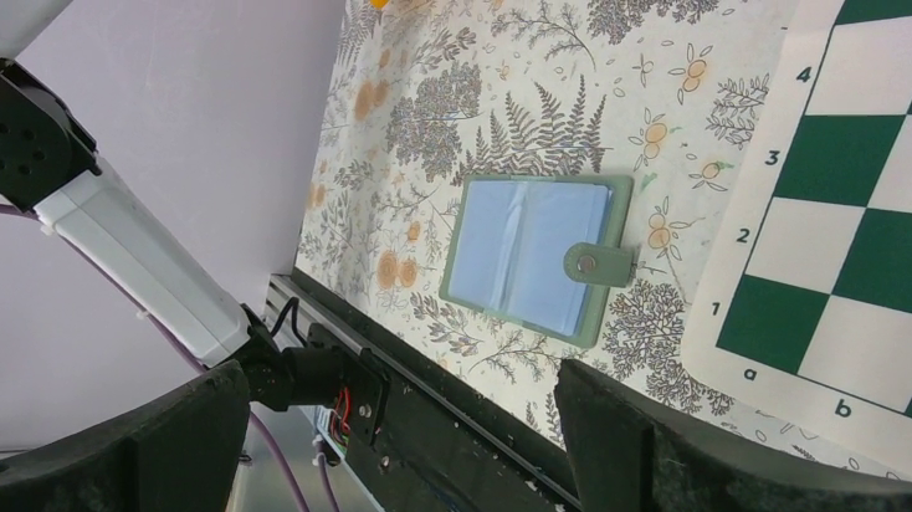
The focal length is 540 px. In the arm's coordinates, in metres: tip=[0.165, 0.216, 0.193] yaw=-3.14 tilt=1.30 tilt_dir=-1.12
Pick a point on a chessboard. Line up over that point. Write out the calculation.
Chessboard: pixel (804, 341)
Going straight down, the gripper lands at: (752, 379)
Offset right in the image ≈ 0.023 m
Offset up in the image ≈ 0.016 m
Image right, in the arm's axes = (cos(yaw), sin(yaw)) = (cos(-3.14), sin(-3.14)) = (-1.000, -0.002)
Image up, in the arm's axes = (-sin(yaw), cos(yaw)) = (0.002, -1.000)
Move = offset right × image right + offset up × image up = 0.023 × (-1.000, -0.002) + 0.016 × (0.002, -1.000) = (-0.023, -0.016) m
Target = tip + move = (0.165, 0.216) + (-0.023, -0.016) = (0.142, 0.200) m
Distance to move = √((-0.023)² + (-0.016)²) = 0.028 m
Lined up before moving (within 0.02 m)? 0.028 ≥ 0.02, so no
